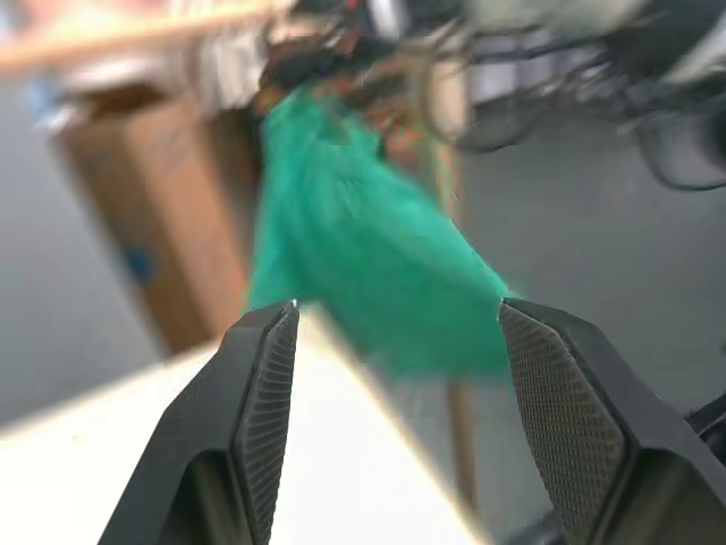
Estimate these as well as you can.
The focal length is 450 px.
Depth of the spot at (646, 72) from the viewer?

26.3cm.

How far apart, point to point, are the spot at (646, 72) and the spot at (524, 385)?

26.2cm.

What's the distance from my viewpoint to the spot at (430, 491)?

30.7cm.

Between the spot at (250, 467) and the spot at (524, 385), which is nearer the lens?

The spot at (250, 467).

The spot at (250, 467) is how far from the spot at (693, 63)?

31.5cm.

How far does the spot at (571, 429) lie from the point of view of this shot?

7.2cm.

